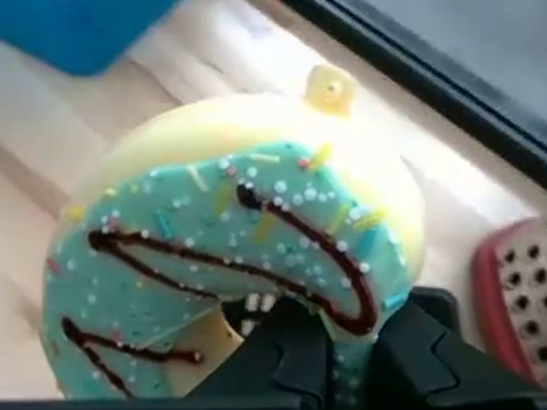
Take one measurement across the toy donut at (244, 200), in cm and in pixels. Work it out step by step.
Actual size: about 5.9 cm
Edge pixels: (69, 201), (411, 281)
Size in the image = sqrt((411 - 69)^2 + (281 - 201)^2) = 351 px
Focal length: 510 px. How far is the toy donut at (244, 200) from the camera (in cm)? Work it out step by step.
Distance from the camera = focal length * actual size / size in the image = 510 * 5.9 / 351 = 8.6 cm
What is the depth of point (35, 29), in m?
0.304
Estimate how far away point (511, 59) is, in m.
1.601
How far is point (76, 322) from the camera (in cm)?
9.2
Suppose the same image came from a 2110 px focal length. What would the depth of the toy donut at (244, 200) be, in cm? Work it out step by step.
Distance from the camera = focal length * actual size / size in the image = 2110 * 5.9 / 351 = 35.5 cm
